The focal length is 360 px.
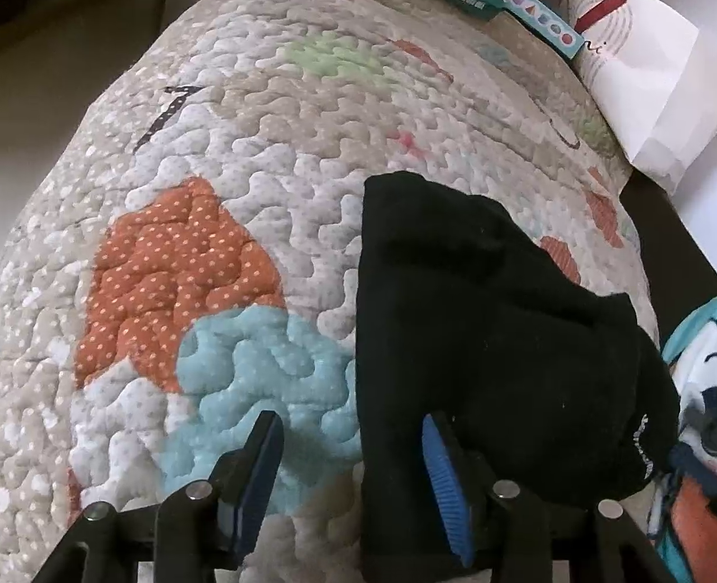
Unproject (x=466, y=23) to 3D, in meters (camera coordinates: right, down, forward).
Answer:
(0.167, -0.423, 0.433)

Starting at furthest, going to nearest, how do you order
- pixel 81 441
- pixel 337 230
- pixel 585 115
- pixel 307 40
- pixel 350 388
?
pixel 585 115
pixel 307 40
pixel 337 230
pixel 350 388
pixel 81 441

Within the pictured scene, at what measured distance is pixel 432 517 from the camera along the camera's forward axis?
0.112 metres

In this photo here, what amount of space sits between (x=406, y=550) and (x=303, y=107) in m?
0.235

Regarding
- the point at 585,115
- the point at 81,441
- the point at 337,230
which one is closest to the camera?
the point at 81,441

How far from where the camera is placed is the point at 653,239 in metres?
0.484

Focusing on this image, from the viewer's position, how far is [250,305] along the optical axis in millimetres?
141

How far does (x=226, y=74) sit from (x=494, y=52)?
1.556 ft

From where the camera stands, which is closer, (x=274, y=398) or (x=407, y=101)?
(x=274, y=398)

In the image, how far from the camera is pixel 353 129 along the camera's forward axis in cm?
21.4

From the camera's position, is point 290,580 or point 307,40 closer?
point 290,580

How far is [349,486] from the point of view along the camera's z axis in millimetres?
126

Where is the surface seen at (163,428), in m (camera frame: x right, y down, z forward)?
(-0.069, 0.047, 0.107)

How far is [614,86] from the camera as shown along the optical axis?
1.496 feet

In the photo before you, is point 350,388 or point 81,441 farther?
point 350,388

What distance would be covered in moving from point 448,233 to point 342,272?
0.180ft

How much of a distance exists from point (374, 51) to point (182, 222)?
0.247m

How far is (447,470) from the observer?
0.085 m

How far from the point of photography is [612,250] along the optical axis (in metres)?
0.378

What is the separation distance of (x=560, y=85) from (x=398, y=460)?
0.684 metres

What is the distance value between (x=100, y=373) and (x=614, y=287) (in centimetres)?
45.9

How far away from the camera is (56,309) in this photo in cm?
11.0

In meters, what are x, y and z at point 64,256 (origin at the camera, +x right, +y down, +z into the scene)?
(-0.130, -0.019, 0.121)
